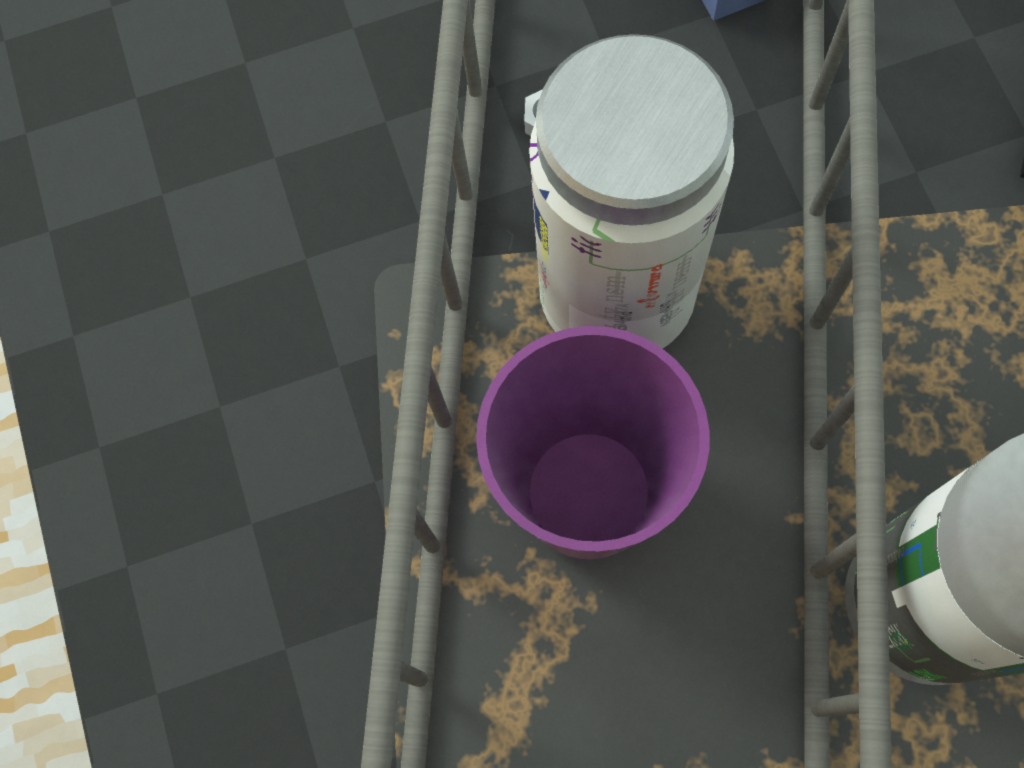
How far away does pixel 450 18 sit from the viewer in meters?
0.400

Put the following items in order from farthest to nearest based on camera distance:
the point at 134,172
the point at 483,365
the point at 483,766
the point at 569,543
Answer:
1. the point at 134,172
2. the point at 483,365
3. the point at 483,766
4. the point at 569,543

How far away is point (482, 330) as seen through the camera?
1.515ft

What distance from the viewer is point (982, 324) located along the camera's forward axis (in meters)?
0.452

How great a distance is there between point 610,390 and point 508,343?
0.230ft

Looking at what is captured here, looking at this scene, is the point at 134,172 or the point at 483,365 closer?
the point at 483,365

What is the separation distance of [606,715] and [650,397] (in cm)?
11.9

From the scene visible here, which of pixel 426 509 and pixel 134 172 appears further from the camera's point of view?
pixel 134 172

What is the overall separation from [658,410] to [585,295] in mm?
47

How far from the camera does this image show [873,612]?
33.2 cm

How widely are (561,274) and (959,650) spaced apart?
0.171 meters

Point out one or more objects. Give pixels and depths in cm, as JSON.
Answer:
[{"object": "cup", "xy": [592, 440], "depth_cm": 44.2}]

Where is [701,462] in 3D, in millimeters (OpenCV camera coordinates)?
(58, 24, 352)

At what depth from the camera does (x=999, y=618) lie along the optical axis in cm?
29.1

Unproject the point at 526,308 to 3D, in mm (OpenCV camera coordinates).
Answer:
(6, -31, 464)

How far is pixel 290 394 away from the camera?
0.460m

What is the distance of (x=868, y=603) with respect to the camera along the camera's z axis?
333mm

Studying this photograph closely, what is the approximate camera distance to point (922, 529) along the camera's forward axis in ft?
1.093
